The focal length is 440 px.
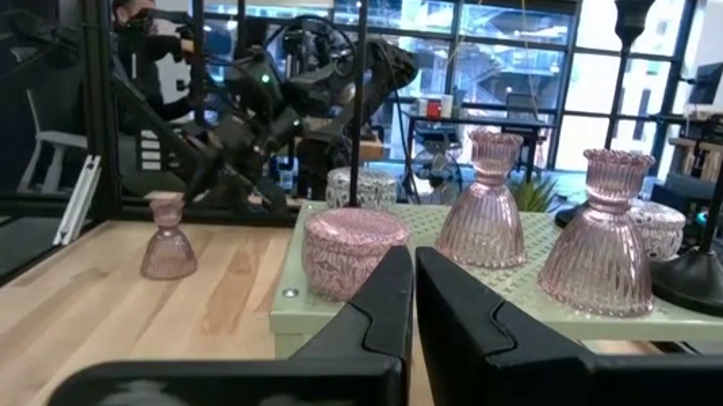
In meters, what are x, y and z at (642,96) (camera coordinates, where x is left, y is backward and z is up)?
(-2.538, -3.835, 0.960)

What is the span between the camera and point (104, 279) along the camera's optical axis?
542mm

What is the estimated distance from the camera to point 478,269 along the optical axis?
307 millimetres

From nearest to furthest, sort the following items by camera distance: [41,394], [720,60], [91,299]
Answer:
[41,394] → [91,299] → [720,60]

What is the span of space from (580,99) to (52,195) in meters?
4.347

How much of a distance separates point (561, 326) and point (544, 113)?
13.946ft

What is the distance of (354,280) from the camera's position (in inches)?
9.30

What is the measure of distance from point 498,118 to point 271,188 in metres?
3.766

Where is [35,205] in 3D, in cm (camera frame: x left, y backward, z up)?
(53.1, -73.6, -0.3)

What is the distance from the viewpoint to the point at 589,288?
0.262m

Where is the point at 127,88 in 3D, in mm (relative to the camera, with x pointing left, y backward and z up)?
(355, -681, 175)

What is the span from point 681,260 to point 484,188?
0.444 feet

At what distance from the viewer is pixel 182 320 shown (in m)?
0.468

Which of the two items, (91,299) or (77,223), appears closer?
(91,299)

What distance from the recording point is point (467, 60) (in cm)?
391.4

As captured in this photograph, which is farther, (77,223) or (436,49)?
(436,49)

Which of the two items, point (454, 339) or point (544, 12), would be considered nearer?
point (454, 339)

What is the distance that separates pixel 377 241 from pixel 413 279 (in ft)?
0.487

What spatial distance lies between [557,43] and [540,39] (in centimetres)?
16.0

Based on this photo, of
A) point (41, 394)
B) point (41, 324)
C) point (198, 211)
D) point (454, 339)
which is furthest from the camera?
point (198, 211)

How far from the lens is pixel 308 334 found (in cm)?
23.4

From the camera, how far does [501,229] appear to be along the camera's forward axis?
1.041 ft

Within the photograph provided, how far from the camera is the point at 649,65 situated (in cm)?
378.8
